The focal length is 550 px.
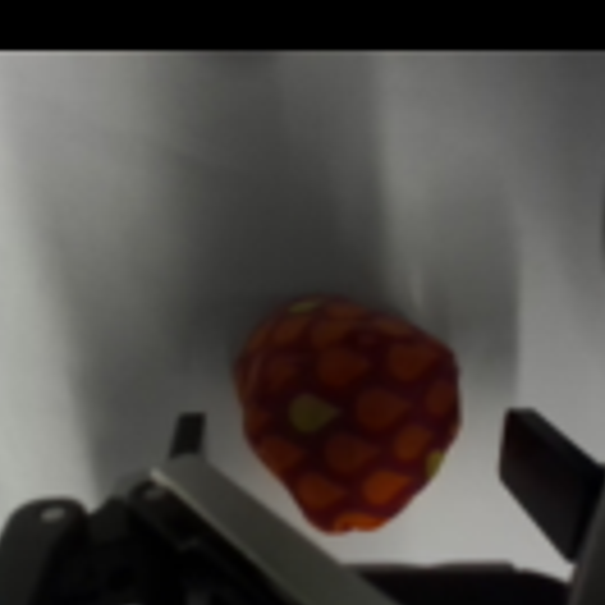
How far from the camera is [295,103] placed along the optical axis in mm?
179

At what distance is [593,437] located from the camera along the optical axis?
0.219 metres

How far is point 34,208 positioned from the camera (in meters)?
0.173

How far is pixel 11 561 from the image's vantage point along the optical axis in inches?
3.18

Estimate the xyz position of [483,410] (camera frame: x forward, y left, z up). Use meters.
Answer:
(0.210, -0.066, -0.040)

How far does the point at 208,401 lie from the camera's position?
0.635ft

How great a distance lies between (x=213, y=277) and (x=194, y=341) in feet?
0.076

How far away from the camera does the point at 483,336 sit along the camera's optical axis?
20.4cm

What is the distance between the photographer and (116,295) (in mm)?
182

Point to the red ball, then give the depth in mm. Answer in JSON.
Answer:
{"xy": [350, 414], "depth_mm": 156}

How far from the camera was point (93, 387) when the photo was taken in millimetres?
186

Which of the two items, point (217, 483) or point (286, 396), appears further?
point (286, 396)

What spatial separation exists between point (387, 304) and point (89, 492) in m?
0.128

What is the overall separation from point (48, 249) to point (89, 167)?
0.030m

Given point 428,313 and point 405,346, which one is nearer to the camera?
point 405,346

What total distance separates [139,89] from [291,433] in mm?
114

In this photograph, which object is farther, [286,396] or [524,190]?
[524,190]

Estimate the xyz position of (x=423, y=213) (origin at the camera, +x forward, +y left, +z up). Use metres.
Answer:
(0.192, -0.040, 0.029)
